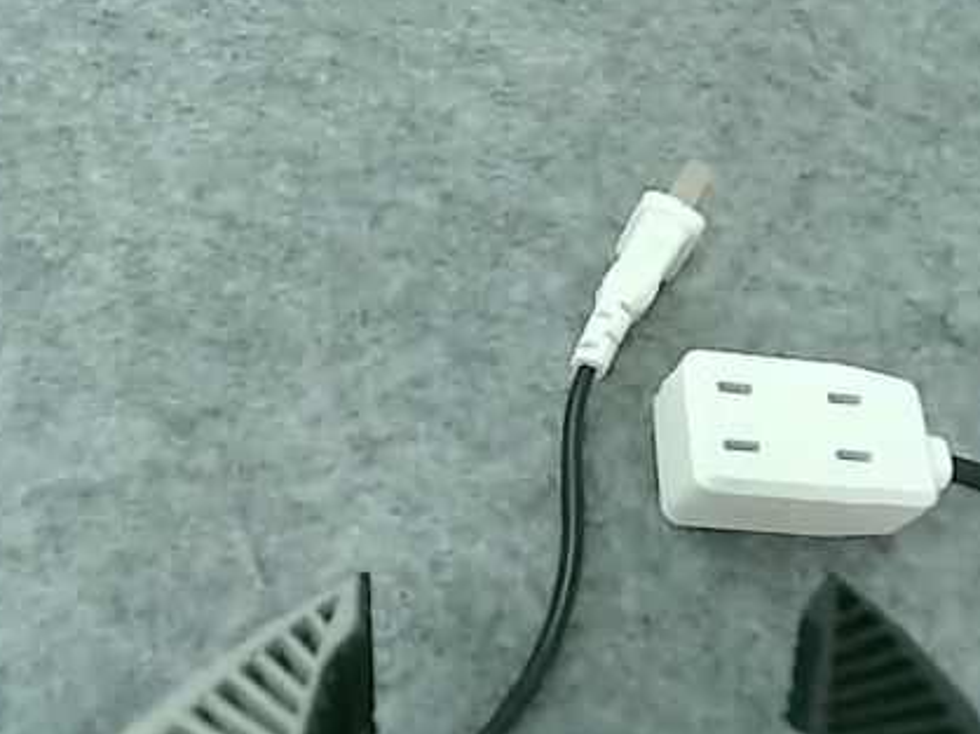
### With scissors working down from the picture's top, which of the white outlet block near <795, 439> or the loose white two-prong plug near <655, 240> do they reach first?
The loose white two-prong plug.

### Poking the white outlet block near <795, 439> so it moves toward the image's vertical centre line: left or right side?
Right.

